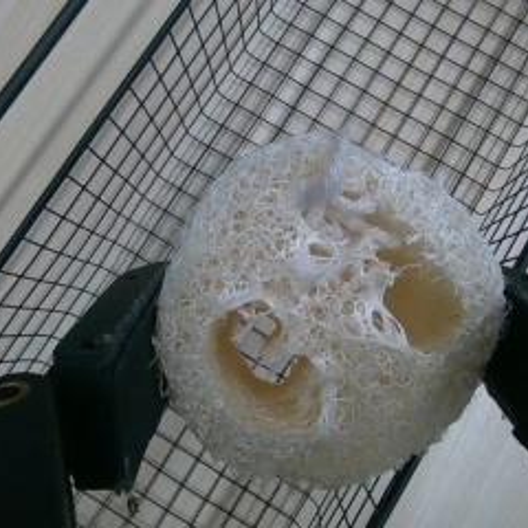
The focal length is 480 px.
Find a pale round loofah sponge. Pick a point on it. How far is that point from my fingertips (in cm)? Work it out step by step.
Where the fingertips would meet: at (322, 295), depth ~ 11.4 cm
Pale round loofah sponge: at (331, 302), depth ~ 6.9 cm
Ahead = object depth - fingertip depth = 6.9 - 11.4 = -4.5 cm
Right of the fingertips ~ -0.2 cm
Down from the fingertips ~ -0.2 cm
Distance = sqrt(ahead**2 + right**2 + down**2) = sqrt((-4.5)**2 + (-0.2)**2 + (-0.2)**2) = 4.5 cm
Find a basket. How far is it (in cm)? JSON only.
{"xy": [471, 86], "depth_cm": 24.5}
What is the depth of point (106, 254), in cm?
22.9
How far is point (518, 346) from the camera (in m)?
0.082
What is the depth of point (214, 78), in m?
0.228
